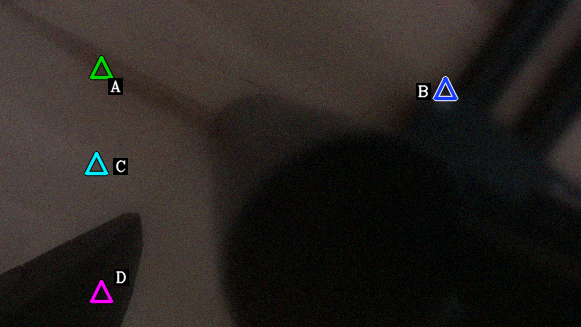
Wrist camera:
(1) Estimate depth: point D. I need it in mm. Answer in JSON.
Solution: {"estimate_mm": 82}
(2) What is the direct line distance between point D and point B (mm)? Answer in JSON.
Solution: {"estimate_mm": 208}
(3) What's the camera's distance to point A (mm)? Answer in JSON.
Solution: {"estimate_mm": 206}
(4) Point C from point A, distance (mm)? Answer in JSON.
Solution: {"estimate_mm": 52}
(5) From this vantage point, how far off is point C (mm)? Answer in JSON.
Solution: {"estimate_mm": 220}
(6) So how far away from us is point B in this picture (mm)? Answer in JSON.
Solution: {"estimate_mm": 236}
